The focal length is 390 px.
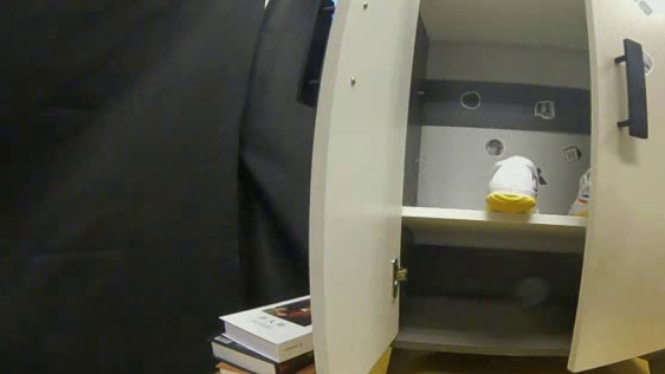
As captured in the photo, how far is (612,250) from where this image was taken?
359 millimetres

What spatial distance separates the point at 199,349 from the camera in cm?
93.5

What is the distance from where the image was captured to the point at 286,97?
1116 mm

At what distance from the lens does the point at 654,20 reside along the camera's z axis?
1.205ft

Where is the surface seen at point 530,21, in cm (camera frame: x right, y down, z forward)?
(33.3, -36.9, 57.9)

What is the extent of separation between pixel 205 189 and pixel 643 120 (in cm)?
98.8

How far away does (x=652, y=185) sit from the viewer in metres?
0.36

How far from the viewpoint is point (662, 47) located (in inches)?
14.37

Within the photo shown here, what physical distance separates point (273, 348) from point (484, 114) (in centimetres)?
62.8

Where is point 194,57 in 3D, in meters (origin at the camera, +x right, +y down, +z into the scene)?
(-0.406, -0.400, 0.945)

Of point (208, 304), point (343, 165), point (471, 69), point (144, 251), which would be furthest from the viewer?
point (208, 304)

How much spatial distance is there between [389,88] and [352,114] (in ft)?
0.43

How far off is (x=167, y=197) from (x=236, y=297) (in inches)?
15.78

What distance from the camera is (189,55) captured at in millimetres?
929

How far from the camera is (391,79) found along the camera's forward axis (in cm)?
45.0

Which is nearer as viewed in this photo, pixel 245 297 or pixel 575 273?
pixel 575 273

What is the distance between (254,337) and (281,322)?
75mm

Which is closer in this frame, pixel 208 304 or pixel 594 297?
pixel 594 297

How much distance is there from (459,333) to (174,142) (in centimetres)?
82.5

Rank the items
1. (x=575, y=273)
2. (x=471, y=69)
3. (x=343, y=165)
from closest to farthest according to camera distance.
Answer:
(x=343, y=165) < (x=575, y=273) < (x=471, y=69)

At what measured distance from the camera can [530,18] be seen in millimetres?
567

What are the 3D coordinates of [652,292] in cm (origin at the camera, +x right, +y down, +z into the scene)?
(41.6, 15.5, 34.9)

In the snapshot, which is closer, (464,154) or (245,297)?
(464,154)
